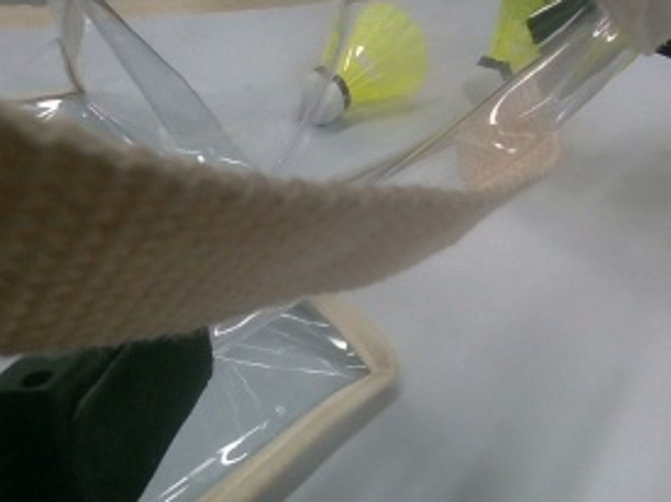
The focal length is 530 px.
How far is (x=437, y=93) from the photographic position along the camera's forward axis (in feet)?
1.200

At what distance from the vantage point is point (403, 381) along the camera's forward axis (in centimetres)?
18.0

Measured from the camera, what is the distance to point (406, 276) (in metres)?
0.220

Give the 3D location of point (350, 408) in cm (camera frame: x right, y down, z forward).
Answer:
(0.5, 4.7, 16.0)

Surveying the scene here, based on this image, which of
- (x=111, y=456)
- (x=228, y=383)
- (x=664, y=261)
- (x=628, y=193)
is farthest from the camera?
(x=628, y=193)

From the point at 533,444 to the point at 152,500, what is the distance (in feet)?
0.371

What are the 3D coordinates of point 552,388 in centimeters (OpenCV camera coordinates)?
(7.8, 5.0, 18.3)

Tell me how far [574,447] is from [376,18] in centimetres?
25.3

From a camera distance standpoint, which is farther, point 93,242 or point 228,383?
point 228,383

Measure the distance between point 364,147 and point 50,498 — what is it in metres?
0.255

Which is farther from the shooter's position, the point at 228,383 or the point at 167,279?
the point at 228,383

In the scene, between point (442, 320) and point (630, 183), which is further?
point (630, 183)

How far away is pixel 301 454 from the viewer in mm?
149

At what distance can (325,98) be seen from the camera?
0.293 metres

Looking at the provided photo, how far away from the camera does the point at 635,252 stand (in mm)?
251

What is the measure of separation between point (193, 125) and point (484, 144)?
210 millimetres

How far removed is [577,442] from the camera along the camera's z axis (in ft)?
0.549

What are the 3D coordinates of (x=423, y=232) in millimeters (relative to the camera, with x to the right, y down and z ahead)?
(10, -2, 60)

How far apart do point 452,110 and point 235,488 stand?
28.0 cm

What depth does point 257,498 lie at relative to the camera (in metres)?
0.140

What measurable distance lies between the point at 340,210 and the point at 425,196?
0.011m

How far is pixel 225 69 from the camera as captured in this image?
35.0cm

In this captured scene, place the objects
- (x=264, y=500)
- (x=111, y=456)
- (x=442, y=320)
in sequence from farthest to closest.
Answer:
(x=442, y=320), (x=264, y=500), (x=111, y=456)
